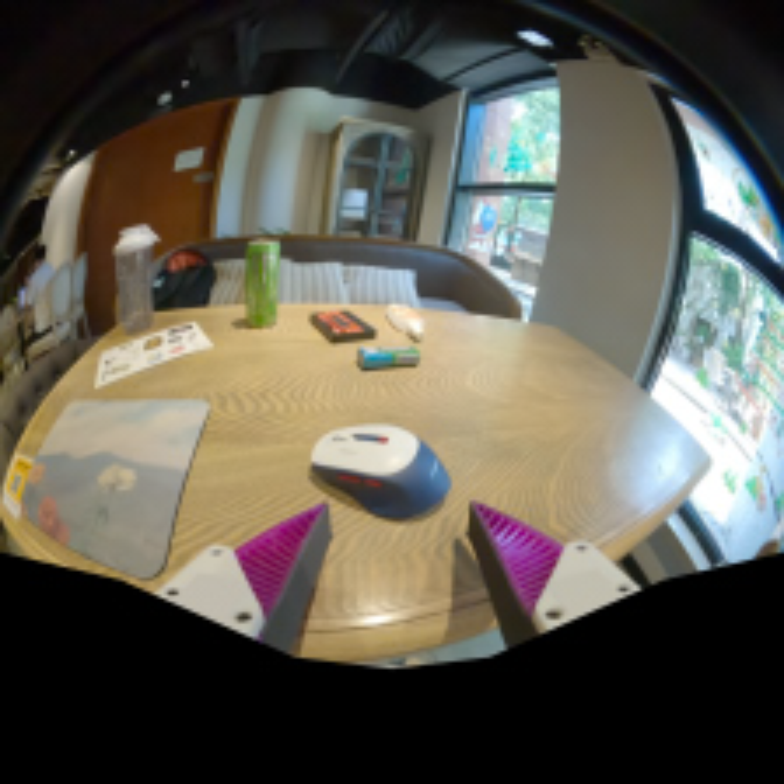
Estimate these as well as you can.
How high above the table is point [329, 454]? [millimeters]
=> 23 mm
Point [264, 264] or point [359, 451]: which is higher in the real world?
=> point [264, 264]
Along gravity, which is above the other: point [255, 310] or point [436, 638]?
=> point [255, 310]
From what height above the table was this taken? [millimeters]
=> 187 mm
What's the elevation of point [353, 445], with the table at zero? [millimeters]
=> 29 mm
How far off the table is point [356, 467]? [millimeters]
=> 28 mm
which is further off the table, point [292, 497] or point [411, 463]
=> point [411, 463]
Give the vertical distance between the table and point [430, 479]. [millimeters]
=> 27 mm
